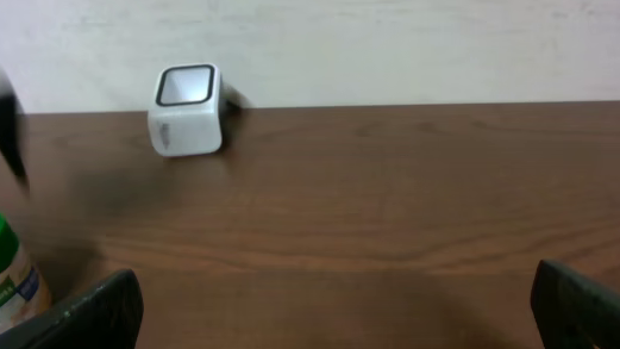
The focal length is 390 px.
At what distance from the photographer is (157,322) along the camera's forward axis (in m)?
0.300

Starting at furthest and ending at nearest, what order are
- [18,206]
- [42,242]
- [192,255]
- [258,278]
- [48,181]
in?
[48,181] → [18,206] → [42,242] → [192,255] → [258,278]

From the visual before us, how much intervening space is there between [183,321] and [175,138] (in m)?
0.250

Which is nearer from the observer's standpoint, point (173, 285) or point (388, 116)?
point (173, 285)

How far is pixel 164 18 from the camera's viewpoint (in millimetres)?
571

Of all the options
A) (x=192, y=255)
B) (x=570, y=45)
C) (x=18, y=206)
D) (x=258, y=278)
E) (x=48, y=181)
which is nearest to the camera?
(x=258, y=278)

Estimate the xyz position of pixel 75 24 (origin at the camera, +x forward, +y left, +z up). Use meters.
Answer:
(0.595, 0.357, 0.229)

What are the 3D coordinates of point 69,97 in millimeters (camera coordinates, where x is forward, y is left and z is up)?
(665, 405, 131)

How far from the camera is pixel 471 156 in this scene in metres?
0.456

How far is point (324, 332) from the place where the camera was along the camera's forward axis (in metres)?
0.278

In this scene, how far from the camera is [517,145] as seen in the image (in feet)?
1.539

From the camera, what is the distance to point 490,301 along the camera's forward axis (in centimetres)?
28.6

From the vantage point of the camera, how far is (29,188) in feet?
1.563

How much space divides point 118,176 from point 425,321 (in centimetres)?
39.1

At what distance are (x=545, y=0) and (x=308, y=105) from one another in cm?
36.8

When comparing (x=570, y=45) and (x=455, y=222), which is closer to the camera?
(x=455, y=222)

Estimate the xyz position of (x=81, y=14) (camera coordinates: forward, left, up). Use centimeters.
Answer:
(58.5, 34.3, 24.0)

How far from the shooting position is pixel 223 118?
511 millimetres

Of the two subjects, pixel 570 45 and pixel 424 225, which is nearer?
pixel 424 225

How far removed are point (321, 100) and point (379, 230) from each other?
30.4 cm

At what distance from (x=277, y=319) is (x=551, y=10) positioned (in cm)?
53.5

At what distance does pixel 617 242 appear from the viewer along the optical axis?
322 millimetres

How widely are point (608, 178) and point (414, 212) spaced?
22.4cm
